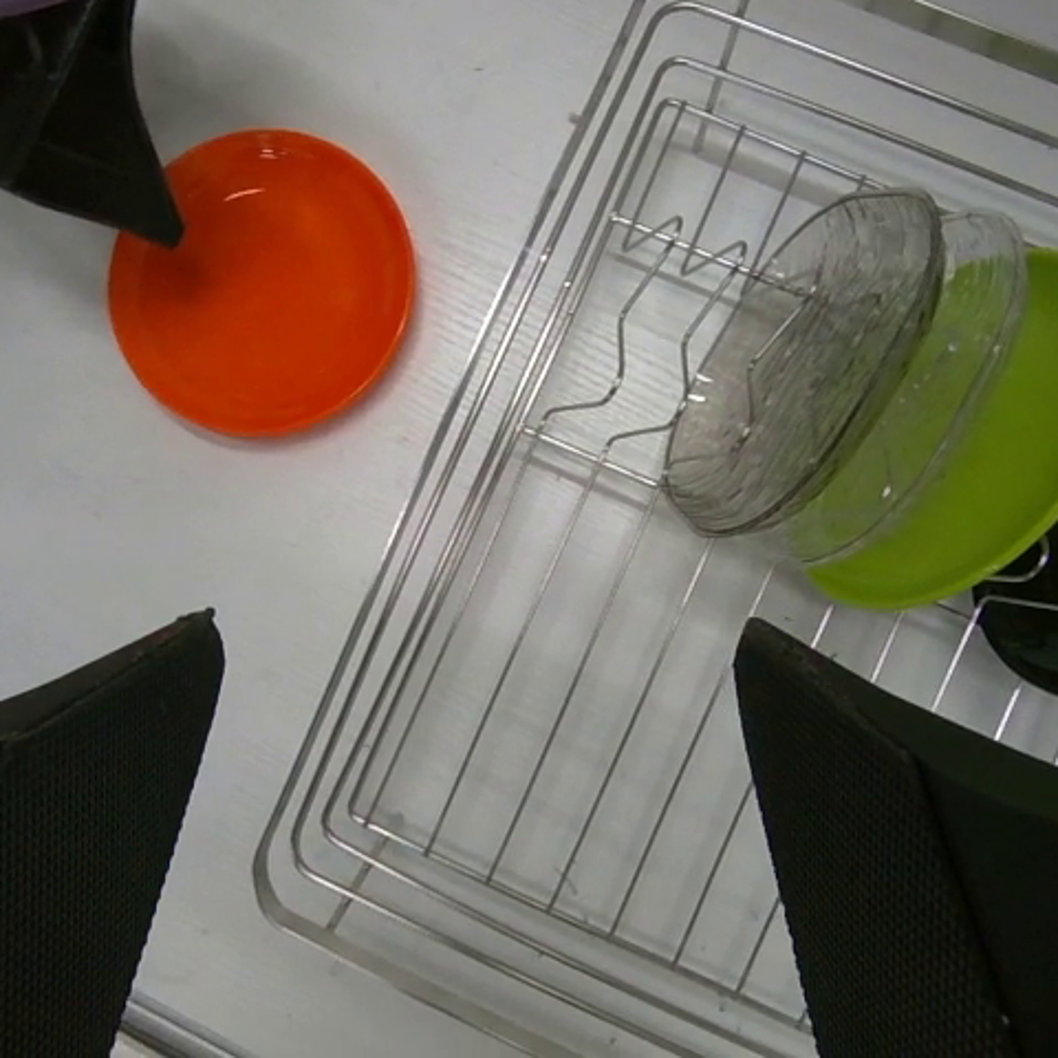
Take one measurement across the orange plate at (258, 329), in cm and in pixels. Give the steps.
Physical size ≈ 15.0 cm
Edges: (176, 410), (355, 159)
Size in the image = √((355 - 176)² + (410 - 159)²) = 308 px
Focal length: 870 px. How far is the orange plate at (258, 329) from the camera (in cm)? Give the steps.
Distance from the camera = focal length · physical size / size in the image = 870 · 15.0 / 308 = 42.4 cm
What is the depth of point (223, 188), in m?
0.427
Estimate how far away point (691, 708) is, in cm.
40.5
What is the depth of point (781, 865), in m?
0.125
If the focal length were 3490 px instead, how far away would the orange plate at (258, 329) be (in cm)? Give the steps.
Distance from the camera = focal length · physical size / size in the image = 3490 · 15.0 / 308 = 170.0 cm
